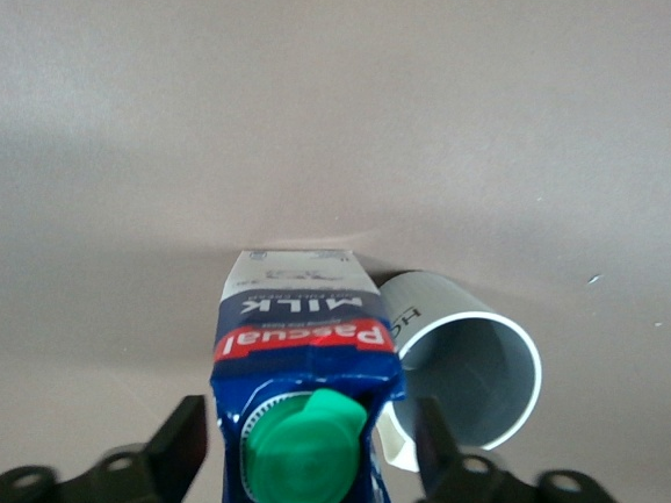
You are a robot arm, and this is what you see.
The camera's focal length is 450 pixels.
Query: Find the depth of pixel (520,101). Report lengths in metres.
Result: About 0.294 metres.
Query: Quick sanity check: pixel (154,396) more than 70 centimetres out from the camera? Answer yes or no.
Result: No.
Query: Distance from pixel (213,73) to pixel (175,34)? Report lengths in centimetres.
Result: About 3.0 centimetres.
